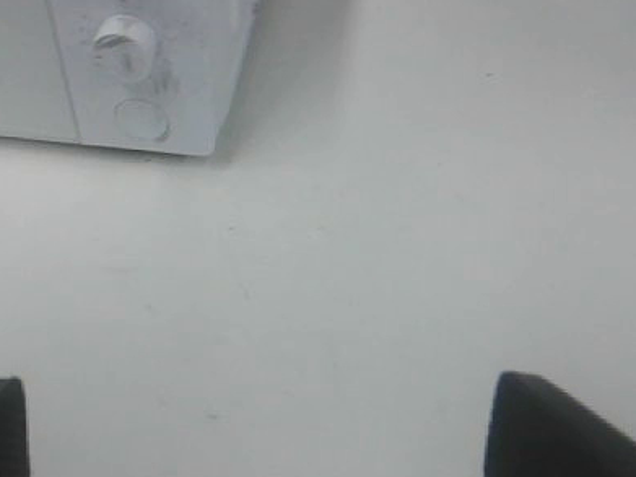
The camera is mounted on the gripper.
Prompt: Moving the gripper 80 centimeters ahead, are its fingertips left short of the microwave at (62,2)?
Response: No

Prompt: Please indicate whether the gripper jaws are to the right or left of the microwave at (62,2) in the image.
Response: Right

